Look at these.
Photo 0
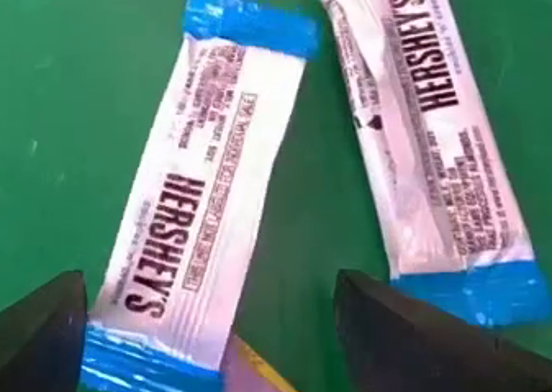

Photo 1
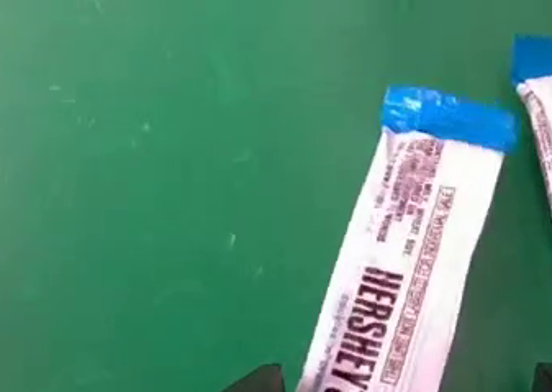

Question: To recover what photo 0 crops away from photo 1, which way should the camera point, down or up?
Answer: Up.

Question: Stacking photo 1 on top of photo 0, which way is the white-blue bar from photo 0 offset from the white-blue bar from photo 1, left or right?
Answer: Left.

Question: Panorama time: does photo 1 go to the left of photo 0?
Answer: Yes.

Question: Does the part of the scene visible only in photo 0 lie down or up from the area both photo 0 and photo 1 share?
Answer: Down.

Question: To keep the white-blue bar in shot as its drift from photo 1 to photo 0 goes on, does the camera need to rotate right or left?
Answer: Left.

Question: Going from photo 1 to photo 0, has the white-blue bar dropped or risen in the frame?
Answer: Risen.

